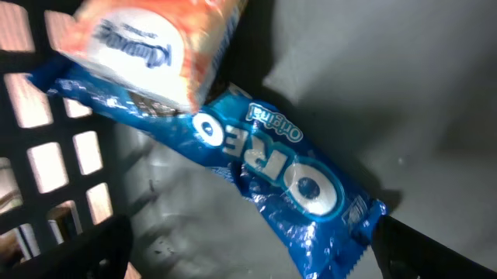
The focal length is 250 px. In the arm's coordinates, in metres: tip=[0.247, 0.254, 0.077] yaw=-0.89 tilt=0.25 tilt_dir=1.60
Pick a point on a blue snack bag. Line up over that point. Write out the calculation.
Blue snack bag: at (238, 138)
Where the gripper would land: (264, 182)
Gap right in the image ≈ -0.013 m
Gap up in the image ≈ 0.025 m
Image right, in the arm's axes = (cos(yaw), sin(yaw)) = (cos(-0.89), sin(-0.89)) = (0.629, -0.777)
Image up, in the arm's axes = (-sin(yaw), cos(yaw)) = (0.777, 0.629)
Move = gap right × image right + gap up × image up = -0.013 × (0.629, -0.777) + 0.025 × (0.777, 0.629) = (0.011, 0.026) m
New position = tip + move = (0.247, 0.254) + (0.011, 0.026) = (0.258, 0.280) m
Distance to move = √(0.011² + 0.026²) = 0.028 m
Lined up before the move (within 0.02 m)? 0.028 ≥ 0.02, so no
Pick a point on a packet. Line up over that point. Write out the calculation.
Packet: at (149, 43)
Where the gripper would land: (264, 182)
Gap right in the image ≈ -0.039 m
Gap up in the image ≈ 0.066 m
Image right, in the arm's axes = (cos(yaw), sin(yaw)) = (cos(-0.89), sin(-0.89)) = (0.629, -0.777)
Image up, in the arm's axes = (-sin(yaw), cos(yaw)) = (0.777, 0.629)
Move = gap right × image right + gap up × image up = -0.039 × (0.629, -0.777) + 0.066 × (0.777, 0.629) = (0.027, 0.072) m
New position = tip + move = (0.247, 0.254) + (0.027, 0.072) = (0.274, 0.326) m
Distance to move = √(0.027² + 0.072²) = 0.077 m
Lined up before the move (within 0.02 m)? 0.077 ≥ 0.02, so no
